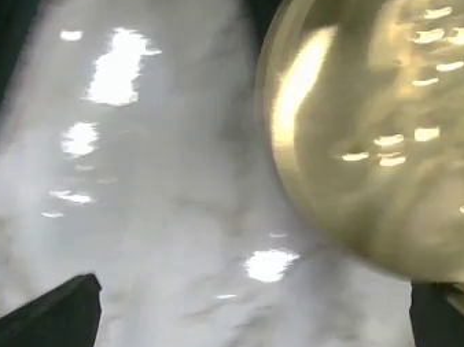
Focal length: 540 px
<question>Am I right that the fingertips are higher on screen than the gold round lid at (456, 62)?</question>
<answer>No.</answer>
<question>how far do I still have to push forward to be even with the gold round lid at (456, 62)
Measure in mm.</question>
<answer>About 14 mm.</answer>
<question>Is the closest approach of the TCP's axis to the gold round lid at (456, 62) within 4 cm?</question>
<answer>No.</answer>
